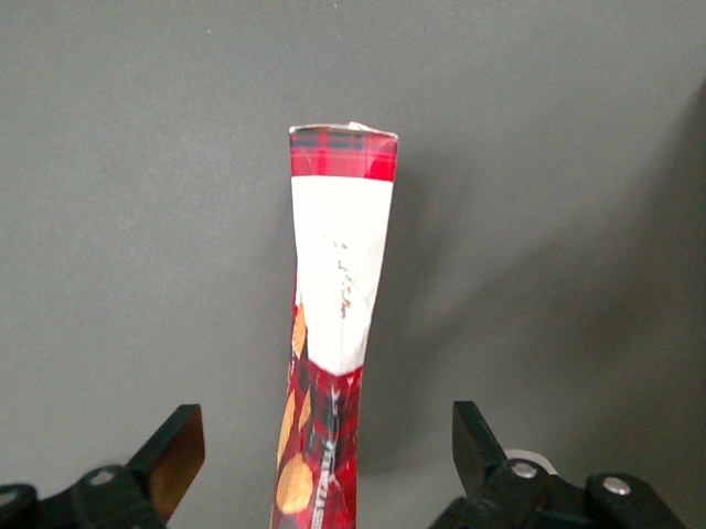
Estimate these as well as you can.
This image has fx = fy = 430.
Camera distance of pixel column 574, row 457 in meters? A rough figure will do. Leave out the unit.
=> 0.29
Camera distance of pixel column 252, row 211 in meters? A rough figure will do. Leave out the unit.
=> 0.26
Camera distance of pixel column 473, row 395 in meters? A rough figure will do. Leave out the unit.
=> 0.28
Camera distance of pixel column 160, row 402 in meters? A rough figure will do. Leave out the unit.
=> 0.28
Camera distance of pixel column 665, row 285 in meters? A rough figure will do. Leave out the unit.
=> 0.28
